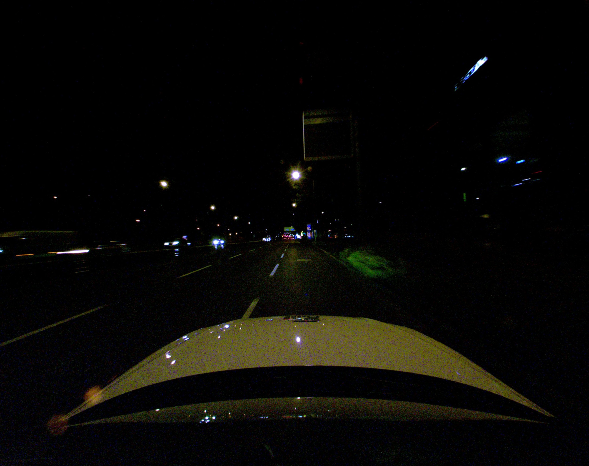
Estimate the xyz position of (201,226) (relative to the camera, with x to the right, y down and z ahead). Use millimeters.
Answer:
(-34441, -1727, 77918)

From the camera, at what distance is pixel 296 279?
7191 mm

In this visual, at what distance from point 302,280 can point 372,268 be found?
218 centimetres

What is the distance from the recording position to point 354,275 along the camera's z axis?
308 inches

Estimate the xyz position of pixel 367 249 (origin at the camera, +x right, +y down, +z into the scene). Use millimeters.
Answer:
(3155, 788, 10137)

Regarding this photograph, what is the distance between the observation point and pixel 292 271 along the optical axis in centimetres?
875

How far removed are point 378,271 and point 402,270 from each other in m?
0.63

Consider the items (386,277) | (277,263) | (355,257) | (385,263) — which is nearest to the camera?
(386,277)

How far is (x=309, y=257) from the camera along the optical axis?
13536 mm

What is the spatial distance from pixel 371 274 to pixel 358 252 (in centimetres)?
255

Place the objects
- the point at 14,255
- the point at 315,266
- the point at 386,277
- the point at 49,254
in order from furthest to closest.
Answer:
the point at 49,254 → the point at 14,255 → the point at 315,266 → the point at 386,277

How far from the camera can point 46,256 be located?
19389 millimetres

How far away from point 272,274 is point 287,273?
1.80ft

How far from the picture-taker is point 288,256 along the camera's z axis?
1461 cm

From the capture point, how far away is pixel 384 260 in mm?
7080

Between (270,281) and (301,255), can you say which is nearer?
(270,281)

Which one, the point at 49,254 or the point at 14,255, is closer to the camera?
the point at 14,255

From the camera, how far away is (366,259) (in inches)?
333

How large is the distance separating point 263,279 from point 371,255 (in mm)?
3999

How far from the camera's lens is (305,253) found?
16302 mm

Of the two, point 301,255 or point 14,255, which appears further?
point 14,255

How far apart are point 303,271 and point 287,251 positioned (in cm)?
947

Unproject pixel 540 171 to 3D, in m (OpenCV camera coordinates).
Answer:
(13.27, -3.26, 12.09)
